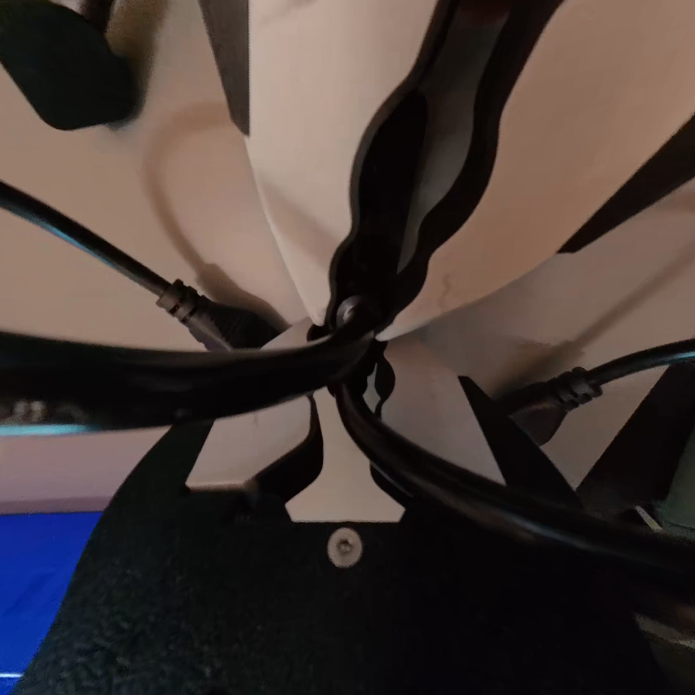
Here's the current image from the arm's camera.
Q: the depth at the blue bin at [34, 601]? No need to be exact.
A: about 7 inches
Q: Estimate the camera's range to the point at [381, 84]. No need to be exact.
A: about 2 inches
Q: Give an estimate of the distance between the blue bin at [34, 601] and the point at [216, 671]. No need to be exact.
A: about 11 inches
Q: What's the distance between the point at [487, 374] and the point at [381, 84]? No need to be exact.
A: about 7 inches
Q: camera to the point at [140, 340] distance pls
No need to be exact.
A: about 7 inches
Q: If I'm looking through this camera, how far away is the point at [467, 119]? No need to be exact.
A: about 5 inches
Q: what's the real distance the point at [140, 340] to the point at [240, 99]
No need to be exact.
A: about 7 inches
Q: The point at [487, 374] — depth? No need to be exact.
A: about 7 inches
